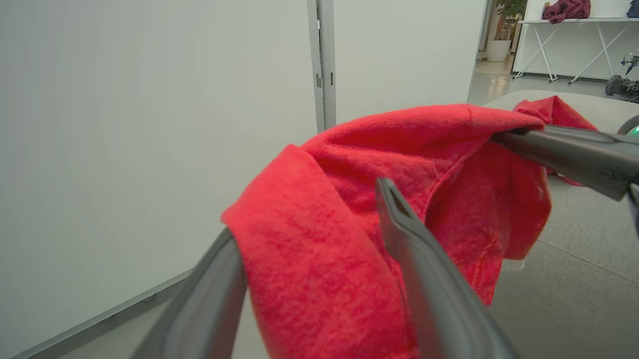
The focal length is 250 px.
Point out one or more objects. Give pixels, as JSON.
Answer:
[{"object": "cloth", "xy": [350, 224]}]

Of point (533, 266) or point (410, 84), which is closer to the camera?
point (533, 266)

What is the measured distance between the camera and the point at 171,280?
0.611m

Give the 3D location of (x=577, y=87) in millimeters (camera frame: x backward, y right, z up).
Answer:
(-2725, 3054, 1087)

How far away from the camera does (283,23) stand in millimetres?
563

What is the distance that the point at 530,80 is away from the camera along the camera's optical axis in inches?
124.05

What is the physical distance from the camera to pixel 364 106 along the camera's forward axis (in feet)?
2.732

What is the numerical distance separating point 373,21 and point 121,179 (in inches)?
30.58

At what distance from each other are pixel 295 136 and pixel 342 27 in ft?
1.083

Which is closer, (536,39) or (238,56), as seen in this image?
(238,56)

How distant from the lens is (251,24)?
51.9 cm

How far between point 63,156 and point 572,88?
4.177 metres

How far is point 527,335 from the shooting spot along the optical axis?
13.81 inches

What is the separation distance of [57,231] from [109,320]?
0.314 m

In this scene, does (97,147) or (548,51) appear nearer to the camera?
(97,147)

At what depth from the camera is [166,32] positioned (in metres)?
0.431

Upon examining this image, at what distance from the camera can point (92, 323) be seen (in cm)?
52.8

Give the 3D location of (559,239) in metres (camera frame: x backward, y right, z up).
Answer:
(-0.323, 0.325, -0.081)
